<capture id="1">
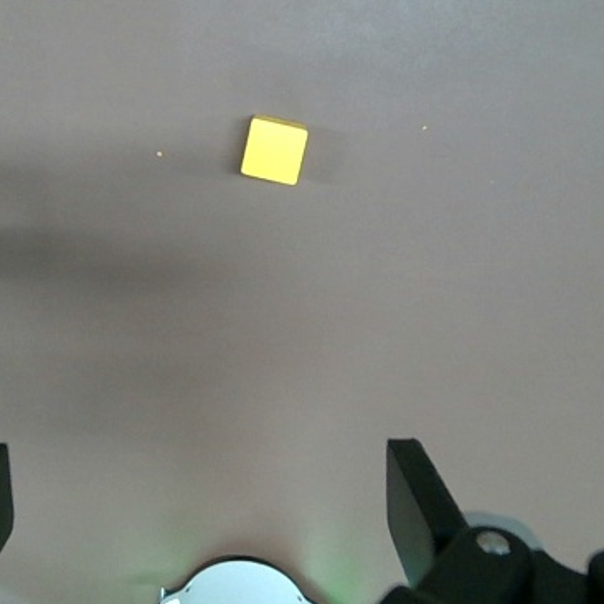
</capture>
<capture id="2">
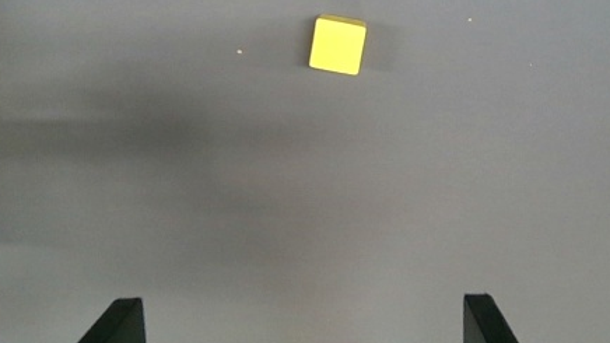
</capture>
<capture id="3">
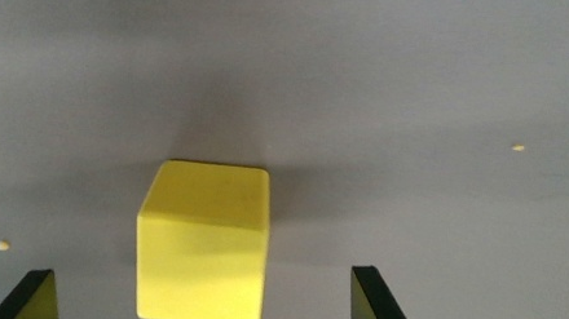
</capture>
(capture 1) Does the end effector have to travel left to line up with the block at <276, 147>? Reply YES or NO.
NO
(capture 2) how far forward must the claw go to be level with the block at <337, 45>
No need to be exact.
The along-axis distance from the fingertips to the block at <337, 45> works out to 15 inches.
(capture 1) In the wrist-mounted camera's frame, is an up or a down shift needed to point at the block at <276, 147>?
To point right at the block at <276, 147>, the image-frame shift for the gripper is up.
